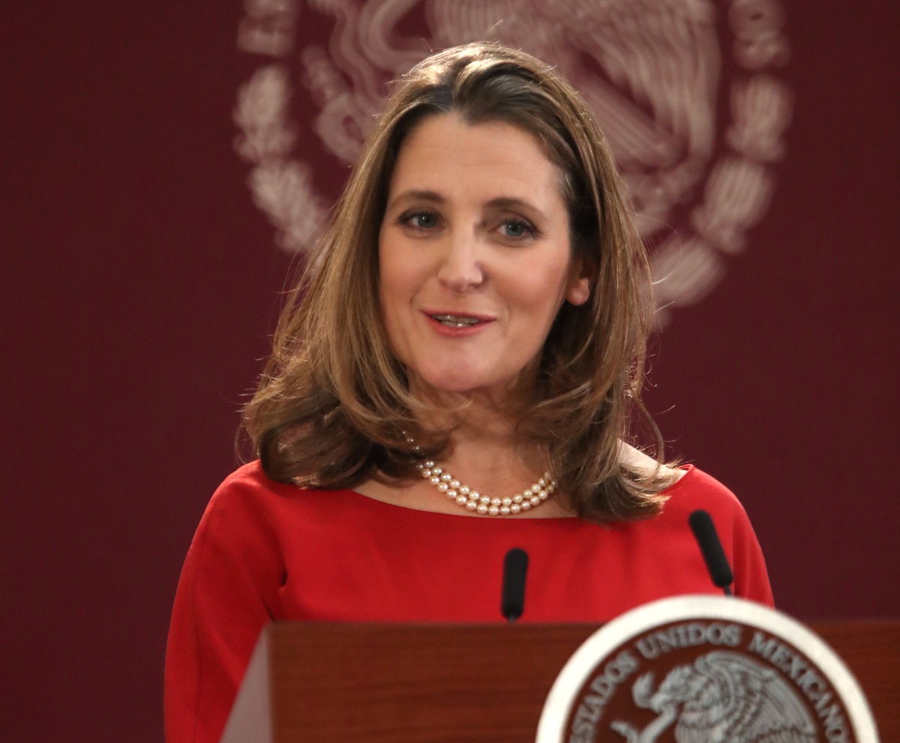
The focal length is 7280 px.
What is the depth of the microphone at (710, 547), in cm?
430.7
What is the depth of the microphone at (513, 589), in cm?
429.0
